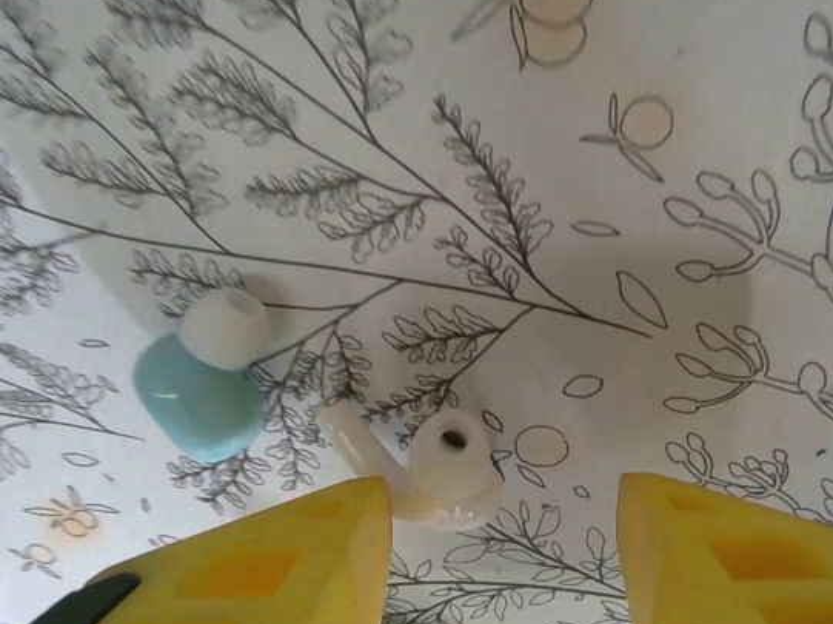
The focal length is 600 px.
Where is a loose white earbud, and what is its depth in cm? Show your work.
Pixel: (433, 464)
Edges: (347, 463), (499, 472)
Size in the image = sqrt((499 - 347)^2 + (472 - 463)^2) = 152 px
Physical size: about 2.6 cm
Depth = focal length * physical size / size in the image = 600 * 2.6 / 152 = 10.3 cm
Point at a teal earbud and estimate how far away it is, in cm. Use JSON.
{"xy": [197, 392], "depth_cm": 8.7}
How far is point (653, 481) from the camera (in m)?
0.09
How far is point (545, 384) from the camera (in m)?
0.10
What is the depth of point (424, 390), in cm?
9.9
